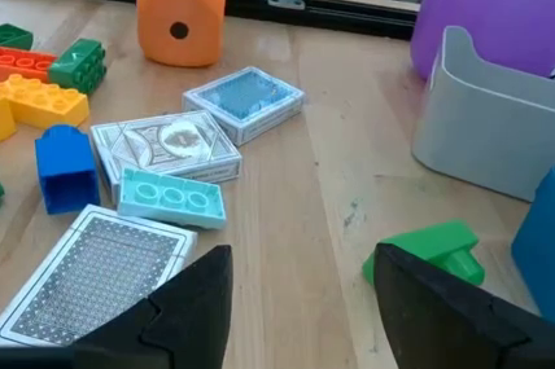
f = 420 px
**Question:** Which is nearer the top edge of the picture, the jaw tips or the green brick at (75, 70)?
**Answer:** the green brick at (75, 70)

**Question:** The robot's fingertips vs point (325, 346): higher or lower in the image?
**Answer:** higher

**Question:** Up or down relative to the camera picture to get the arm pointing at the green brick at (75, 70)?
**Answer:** up

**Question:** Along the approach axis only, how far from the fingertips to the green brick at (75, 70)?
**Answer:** 24.7 centimetres

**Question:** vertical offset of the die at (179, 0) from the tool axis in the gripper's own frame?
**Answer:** up 8.2 centimetres

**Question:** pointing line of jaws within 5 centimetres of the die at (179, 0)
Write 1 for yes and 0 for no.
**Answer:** 0

